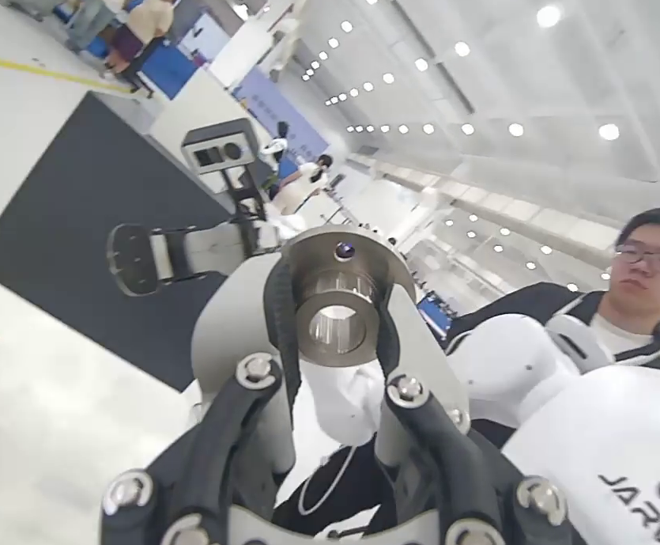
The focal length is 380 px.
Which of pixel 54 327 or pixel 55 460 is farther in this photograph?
pixel 54 327

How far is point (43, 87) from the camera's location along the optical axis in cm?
333.5

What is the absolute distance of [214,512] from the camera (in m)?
0.061

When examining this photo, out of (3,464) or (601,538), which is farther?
(3,464)

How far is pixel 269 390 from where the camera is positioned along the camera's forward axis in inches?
3.33

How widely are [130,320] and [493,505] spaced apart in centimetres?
131.9

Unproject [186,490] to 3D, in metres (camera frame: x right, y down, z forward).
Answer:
(-0.026, 0.039, 0.064)

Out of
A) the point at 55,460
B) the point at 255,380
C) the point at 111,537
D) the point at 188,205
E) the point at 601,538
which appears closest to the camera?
the point at 111,537

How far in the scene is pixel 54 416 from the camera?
17.71 inches

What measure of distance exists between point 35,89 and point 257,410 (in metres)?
4.300

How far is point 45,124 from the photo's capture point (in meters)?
2.864

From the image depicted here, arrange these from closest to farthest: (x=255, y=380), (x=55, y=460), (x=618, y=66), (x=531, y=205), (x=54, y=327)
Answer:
(x=255, y=380)
(x=55, y=460)
(x=54, y=327)
(x=618, y=66)
(x=531, y=205)

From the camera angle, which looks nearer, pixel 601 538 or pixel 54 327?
pixel 601 538

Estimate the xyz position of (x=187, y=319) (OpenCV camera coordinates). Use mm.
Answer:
(-464, 154, 1222)

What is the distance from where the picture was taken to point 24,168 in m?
2.237

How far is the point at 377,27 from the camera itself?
573.6 cm

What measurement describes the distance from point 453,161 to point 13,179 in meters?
6.833

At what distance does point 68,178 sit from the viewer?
3.343 feet

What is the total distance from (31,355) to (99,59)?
19.739 feet

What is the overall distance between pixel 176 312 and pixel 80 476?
0.823 m

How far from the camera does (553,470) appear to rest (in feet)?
0.817

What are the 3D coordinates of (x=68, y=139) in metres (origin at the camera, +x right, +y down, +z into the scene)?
(-0.687, -0.350, 0.987)

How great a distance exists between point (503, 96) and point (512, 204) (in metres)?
1.733
